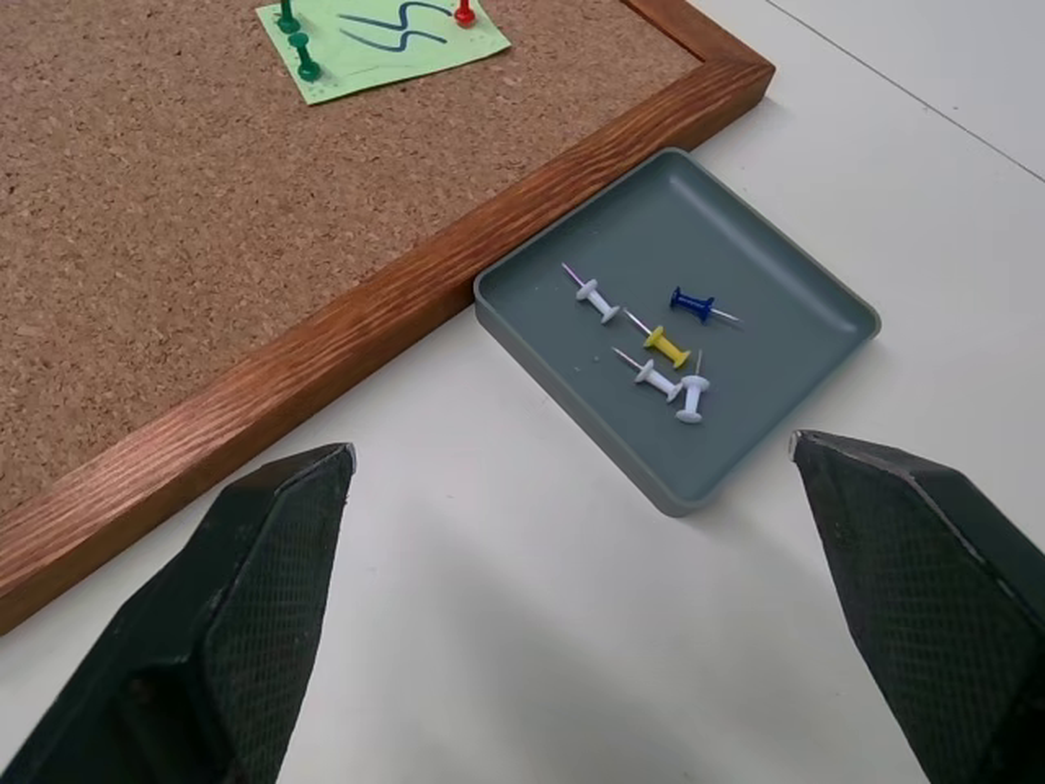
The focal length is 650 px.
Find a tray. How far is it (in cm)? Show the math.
Pixel: (768, 247)
Endpoints: (572, 211), (780, 423)
Size in pixels = √((780 − 572)² + (423 − 211)²) = 297 px
True size ≈ 9.0 cm
Distance = focal length × true size / size in pixels = 650 × 9.0 / 297 = 19.7 cm
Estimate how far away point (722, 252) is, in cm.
20.8
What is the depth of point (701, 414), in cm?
18.6
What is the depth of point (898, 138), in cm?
24.3
